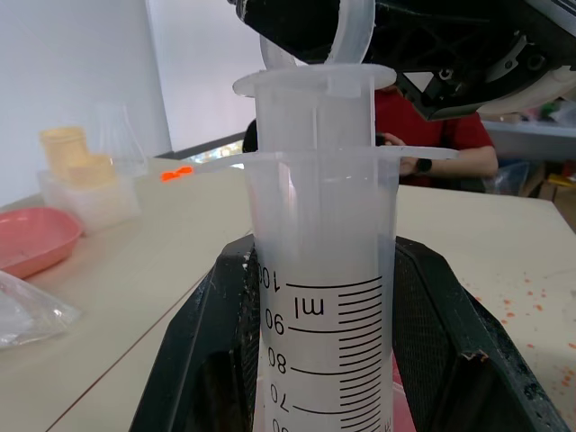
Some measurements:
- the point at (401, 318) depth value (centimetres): 8.2
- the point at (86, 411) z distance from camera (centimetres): 22.9
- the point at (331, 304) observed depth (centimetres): 7.8
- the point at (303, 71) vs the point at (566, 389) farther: point at (566, 389)
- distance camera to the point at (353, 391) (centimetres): 8.3
